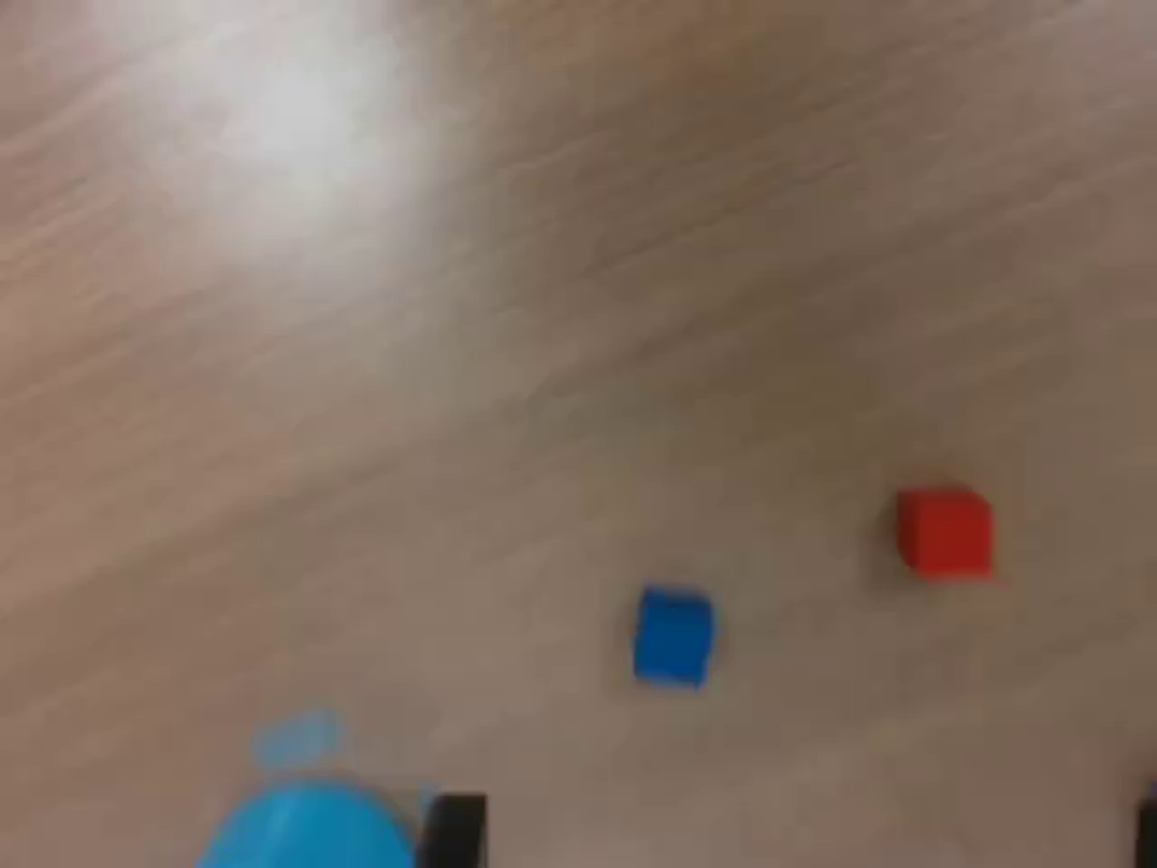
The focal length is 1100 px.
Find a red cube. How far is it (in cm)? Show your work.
Pixel: (942, 523)
Edge pixels: (899, 534), (993, 534)
Span in pixels = 993 - 899 = 94 px
True span ≈ 3.2 cm
Depth = focal length * true span / span in pixels = 1100 * 3.2 / 94 = 37.4 cm
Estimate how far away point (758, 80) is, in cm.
37.8
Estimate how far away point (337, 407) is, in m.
0.40
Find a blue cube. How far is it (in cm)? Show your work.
Pixel: (677, 619)
Edge pixels: (637, 633), (713, 640)
Span in pixels = sqrt((713 - 637)^2 + (640 - 633)^2) = 76 px
True span ≈ 2.6 cm
Depth = focal length * true span / span in pixels = 1100 * 2.6 / 76 = 37.6 cm
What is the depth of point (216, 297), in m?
0.40
